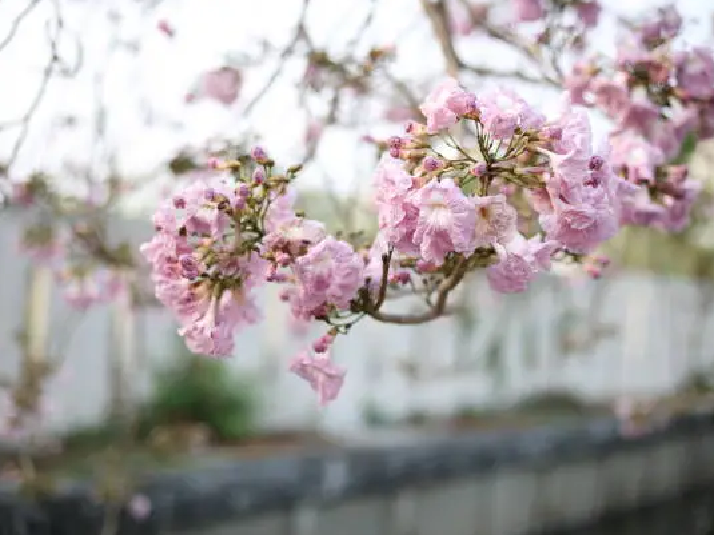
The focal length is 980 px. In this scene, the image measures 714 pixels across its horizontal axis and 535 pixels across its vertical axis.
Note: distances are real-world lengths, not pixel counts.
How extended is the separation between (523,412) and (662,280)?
2.69m

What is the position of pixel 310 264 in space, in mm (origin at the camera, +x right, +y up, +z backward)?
(-52, 3, -1095)

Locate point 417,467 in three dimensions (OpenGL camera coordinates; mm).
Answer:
(293, -976, -4776)

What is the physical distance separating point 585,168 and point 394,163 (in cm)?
21

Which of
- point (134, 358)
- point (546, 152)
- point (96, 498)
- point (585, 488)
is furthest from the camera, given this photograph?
point (585, 488)

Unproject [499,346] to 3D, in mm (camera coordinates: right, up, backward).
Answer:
(1064, -587, -7293)

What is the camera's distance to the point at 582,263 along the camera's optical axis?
1.44m

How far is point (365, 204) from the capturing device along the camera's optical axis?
382 cm

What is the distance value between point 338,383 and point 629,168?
1.77 ft

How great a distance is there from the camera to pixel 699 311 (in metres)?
8.12

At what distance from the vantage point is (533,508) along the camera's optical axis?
5710 millimetres

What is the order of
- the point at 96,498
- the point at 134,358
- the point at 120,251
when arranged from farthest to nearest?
the point at 134,358
the point at 96,498
the point at 120,251

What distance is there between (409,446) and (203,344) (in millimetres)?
3959

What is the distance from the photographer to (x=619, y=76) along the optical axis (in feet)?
5.18

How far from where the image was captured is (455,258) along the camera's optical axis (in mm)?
1171

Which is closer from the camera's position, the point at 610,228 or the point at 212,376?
the point at 610,228

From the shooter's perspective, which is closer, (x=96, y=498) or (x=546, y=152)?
(x=546, y=152)

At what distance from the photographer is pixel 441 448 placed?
506cm

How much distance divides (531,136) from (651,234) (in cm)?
717

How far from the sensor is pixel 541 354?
25.8 feet

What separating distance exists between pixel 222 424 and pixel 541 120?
13.6 feet

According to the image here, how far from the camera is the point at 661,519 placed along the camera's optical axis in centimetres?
670

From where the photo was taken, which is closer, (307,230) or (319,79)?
(307,230)
